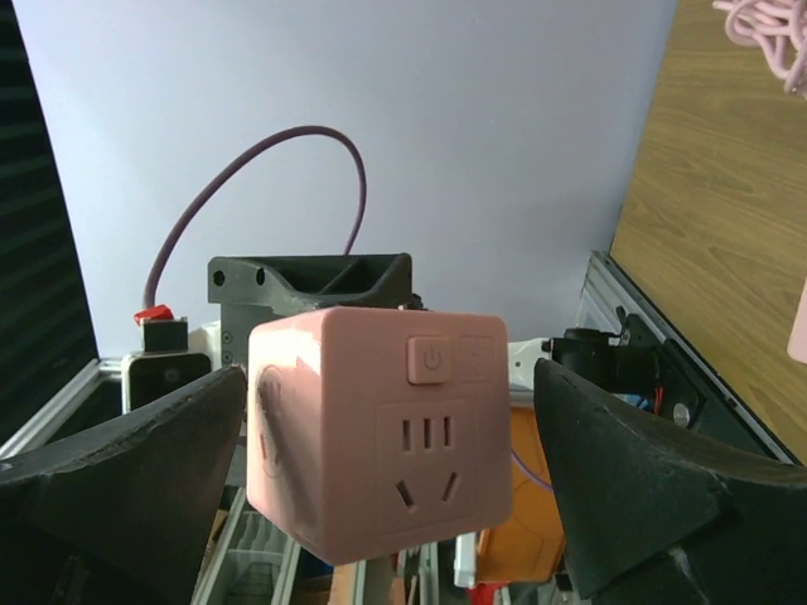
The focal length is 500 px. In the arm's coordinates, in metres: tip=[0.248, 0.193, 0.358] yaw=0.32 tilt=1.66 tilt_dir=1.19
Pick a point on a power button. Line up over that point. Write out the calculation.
Power button: at (426, 352)
Spot straight below the gripper: (388, 370)
Offset right in the picture: about 0.012 m
Offset up in the picture: about -0.019 m (as if seen from straight overhead; perspective puts the point's pixel above the landing spot)
Picture right, in the arm's axes = (cos(yaw), sin(yaw)) = (cos(0.32), sin(0.32)) = (0.949, 0.315)
Picture up, in the arm's axes = (-sin(yaw), cos(yaw)) = (-0.315, 0.949)
Move = offset right * picture right + offset up * picture up = 0.012 * (0.949, 0.315) + (-0.019) * (-0.315, 0.949) = (0.017, -0.014) m
Target = tip + move = (0.248, 0.193) + (0.017, -0.014) = (0.265, 0.179) m
Distance to move = sqrt(0.017^2 + (-0.014)^2) = 0.022 m
Already lined up (within 0.02 m)? 0.022 >= 0.02, so no
